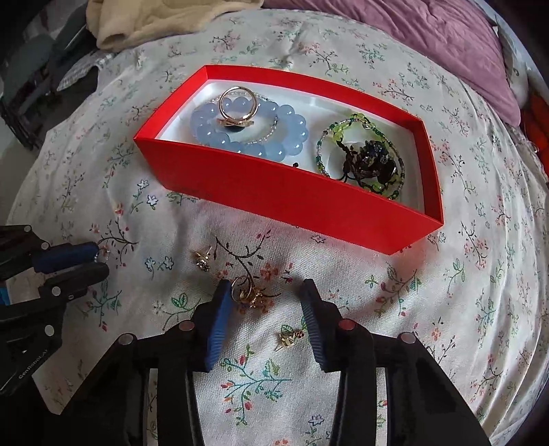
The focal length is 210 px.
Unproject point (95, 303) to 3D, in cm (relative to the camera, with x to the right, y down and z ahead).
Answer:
(-14.5, 5.9, 12.6)

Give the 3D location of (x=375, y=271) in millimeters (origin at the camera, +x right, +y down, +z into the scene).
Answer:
(78, 28, 139)

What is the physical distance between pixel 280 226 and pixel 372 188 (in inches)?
2.63

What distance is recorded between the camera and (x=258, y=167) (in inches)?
4.02

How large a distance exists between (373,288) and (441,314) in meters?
0.073

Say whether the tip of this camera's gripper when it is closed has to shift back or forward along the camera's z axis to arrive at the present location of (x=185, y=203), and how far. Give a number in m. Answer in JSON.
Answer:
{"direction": "forward", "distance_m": 0.022}

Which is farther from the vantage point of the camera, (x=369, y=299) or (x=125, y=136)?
(x=125, y=136)

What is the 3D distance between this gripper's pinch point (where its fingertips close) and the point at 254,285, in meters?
0.011

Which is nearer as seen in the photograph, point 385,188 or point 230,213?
point 385,188

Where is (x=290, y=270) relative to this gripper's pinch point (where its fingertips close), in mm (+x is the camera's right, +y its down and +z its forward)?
(13, -12, 7)

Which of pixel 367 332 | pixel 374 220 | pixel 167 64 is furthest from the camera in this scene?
pixel 167 64

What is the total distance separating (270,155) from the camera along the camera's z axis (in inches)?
4.81

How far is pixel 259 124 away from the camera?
13.6 centimetres

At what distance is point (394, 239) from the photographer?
122mm

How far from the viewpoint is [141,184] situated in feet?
0.507

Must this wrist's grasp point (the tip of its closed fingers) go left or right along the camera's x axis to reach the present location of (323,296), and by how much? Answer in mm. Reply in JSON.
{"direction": "right", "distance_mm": 35}

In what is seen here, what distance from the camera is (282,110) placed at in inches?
5.37

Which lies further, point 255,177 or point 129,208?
point 129,208

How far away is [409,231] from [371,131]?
0.080m

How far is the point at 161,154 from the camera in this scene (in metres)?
0.114

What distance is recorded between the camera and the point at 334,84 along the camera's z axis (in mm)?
129

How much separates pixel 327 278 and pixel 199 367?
0.099m

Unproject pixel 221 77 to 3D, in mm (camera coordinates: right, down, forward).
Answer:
(-42, -136, 147)

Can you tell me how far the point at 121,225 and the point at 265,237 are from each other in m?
0.121

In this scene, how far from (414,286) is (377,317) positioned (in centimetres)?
3.8

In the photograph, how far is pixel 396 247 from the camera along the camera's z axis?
0.428ft

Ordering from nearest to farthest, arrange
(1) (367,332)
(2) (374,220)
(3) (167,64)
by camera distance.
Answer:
(1) (367,332) < (2) (374,220) < (3) (167,64)
